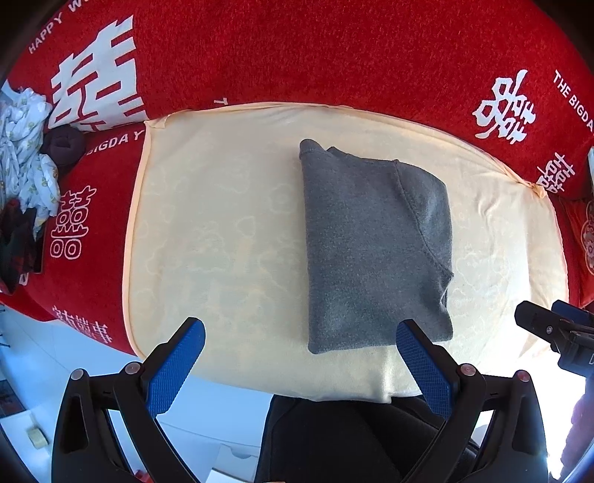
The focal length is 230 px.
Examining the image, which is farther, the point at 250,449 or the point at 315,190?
the point at 250,449

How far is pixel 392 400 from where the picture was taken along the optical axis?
31.7 centimetres

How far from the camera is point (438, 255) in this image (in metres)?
0.292

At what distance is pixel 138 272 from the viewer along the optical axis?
34.6cm

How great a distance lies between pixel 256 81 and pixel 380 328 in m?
0.447

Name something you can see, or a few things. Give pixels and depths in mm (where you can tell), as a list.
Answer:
- cream cushion (223, 230): 351 mm
- red blanket (334, 56)
- grey sweater (375, 253): 293 mm

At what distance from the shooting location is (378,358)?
311 mm

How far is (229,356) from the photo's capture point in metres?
0.321

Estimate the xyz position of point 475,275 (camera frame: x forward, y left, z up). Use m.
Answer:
(0.325, -0.336, -0.039)

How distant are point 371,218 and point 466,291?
9.10 inches

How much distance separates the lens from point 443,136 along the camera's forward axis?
0.376 meters

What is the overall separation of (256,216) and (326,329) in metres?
0.199

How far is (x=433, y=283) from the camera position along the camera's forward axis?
0.282 meters

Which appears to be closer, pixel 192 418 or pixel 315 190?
pixel 315 190

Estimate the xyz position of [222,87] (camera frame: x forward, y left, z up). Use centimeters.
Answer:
(32.9, 13.5, 31.2)

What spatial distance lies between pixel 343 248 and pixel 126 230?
39.0cm

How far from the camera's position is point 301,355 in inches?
12.47

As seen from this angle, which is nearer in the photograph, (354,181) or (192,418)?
(354,181)
